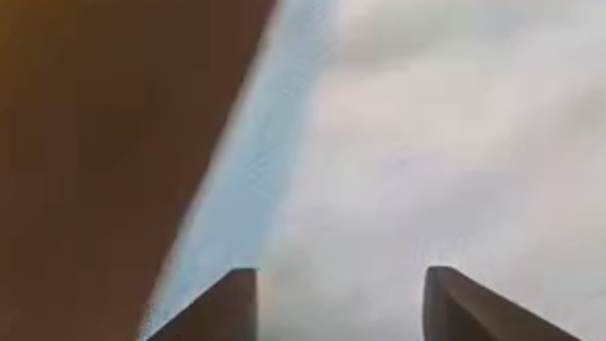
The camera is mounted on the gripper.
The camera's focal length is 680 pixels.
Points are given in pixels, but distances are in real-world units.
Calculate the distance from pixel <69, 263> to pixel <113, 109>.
4.3cm
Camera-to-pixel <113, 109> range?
17.6cm
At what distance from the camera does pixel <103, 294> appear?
15.0cm
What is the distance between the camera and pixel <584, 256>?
14.3cm
